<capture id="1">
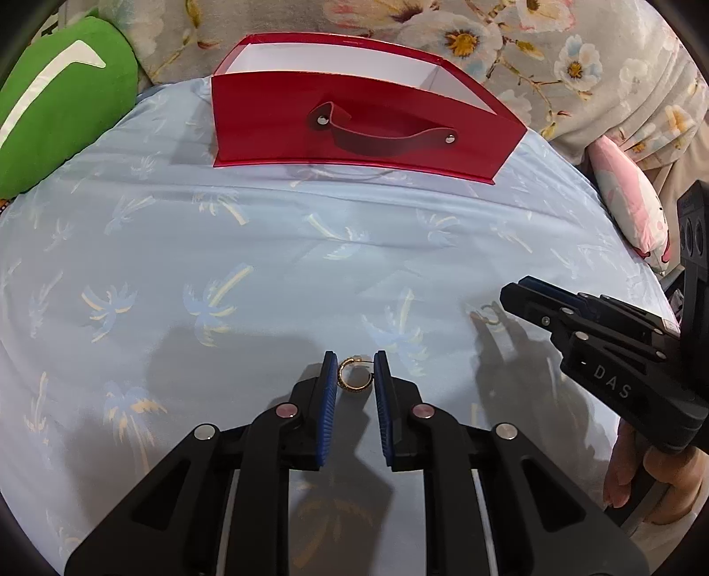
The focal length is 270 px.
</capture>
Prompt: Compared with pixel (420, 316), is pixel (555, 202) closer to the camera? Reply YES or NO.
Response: NO.

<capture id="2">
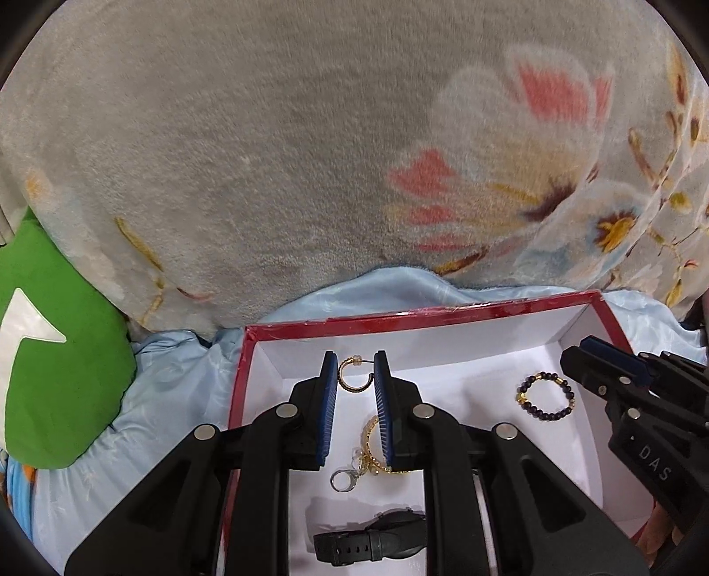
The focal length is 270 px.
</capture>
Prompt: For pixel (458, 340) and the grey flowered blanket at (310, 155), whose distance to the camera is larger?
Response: Pixel (458, 340).

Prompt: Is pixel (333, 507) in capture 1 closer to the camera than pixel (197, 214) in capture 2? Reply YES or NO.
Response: YES.

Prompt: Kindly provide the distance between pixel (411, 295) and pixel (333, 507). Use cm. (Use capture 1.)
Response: Around 13.0 centimeters.

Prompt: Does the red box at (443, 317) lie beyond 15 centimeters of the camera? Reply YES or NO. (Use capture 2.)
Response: YES.

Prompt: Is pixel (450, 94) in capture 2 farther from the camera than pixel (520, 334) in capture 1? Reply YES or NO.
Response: NO.

